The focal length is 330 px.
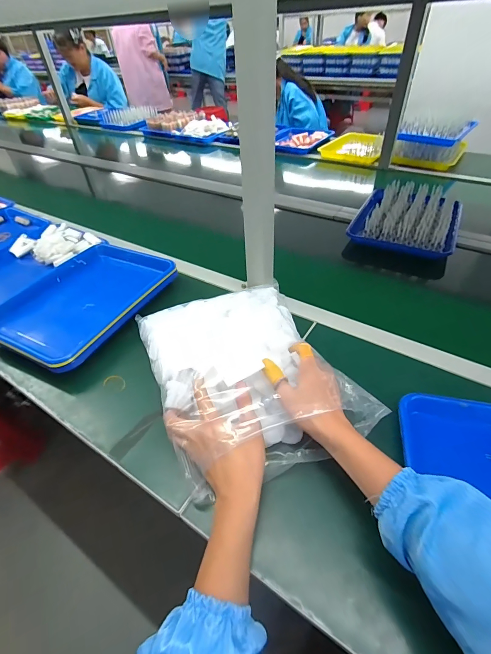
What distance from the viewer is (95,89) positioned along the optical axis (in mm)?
2080

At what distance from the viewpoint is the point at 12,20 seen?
177.8cm

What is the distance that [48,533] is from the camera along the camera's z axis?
103.8 cm

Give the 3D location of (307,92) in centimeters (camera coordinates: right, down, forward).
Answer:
(27.1, -101.9, 141.3)

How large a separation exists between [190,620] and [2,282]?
0.878m

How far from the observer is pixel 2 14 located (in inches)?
69.10

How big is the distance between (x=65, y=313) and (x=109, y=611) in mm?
925

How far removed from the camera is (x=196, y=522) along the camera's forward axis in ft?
1.268

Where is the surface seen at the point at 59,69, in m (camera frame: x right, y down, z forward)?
(-1.159, -1.606, 2.029)

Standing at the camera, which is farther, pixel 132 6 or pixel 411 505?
pixel 132 6

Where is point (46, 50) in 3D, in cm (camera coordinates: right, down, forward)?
(-100.5, -139.7, 164.5)

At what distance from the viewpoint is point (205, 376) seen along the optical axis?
463 millimetres

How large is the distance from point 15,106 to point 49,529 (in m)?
2.478

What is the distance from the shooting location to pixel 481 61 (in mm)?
1165

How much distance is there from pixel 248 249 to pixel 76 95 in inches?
89.76

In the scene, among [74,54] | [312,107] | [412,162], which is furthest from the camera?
[74,54]

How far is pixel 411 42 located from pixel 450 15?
1.882 ft

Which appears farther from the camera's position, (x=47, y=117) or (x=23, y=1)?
(x=47, y=117)

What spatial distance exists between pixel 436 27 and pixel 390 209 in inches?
40.57

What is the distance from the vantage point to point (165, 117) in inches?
60.96

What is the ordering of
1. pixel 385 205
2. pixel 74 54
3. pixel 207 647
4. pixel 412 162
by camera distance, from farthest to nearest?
pixel 74 54 > pixel 412 162 > pixel 385 205 > pixel 207 647

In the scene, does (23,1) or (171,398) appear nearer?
(171,398)

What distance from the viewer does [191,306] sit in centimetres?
55.6
